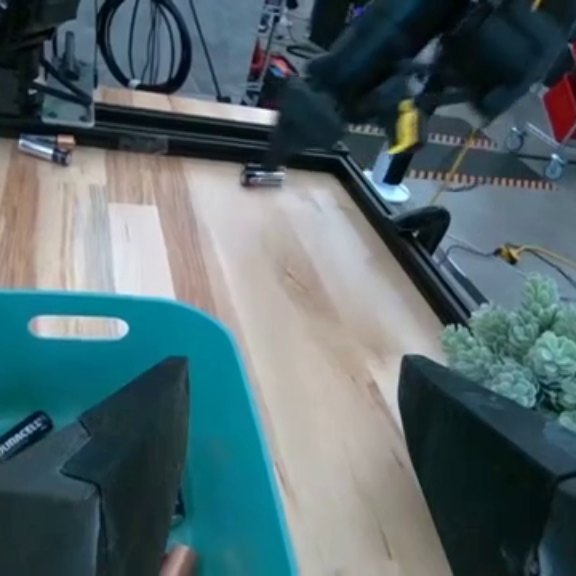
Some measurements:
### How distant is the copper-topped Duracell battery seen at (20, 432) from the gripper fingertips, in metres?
0.197 metres

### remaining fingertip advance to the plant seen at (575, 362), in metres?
0.095 metres

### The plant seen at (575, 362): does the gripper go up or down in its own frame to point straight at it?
down

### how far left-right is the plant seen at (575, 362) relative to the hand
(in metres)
right 0.128 metres

